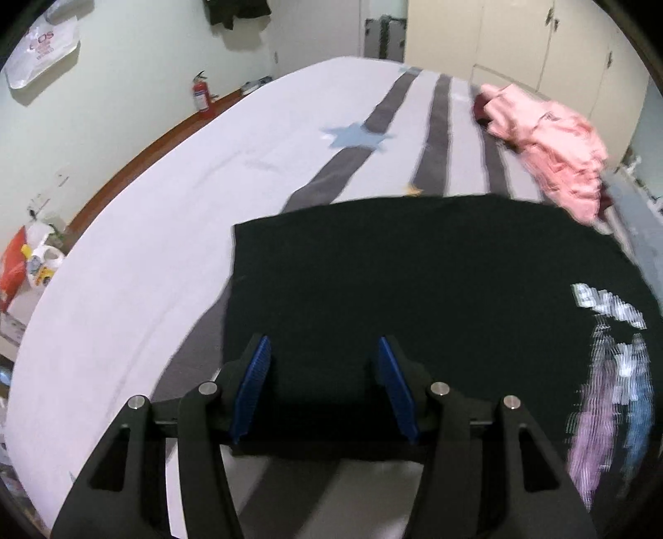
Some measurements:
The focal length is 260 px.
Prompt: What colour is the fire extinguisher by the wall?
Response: The fire extinguisher is red.

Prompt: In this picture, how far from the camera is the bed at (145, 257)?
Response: Maybe 21 cm.

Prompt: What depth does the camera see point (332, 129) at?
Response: Roughly 32 cm.

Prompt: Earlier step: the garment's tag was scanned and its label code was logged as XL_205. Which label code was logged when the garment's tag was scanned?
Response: XL_205

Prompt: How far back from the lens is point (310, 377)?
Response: Approximately 14 cm.

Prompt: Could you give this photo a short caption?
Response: Gripper above dark fabric on a striped sheet

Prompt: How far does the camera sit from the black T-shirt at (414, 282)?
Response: The black T-shirt at (414, 282) sits about 17 cm away.

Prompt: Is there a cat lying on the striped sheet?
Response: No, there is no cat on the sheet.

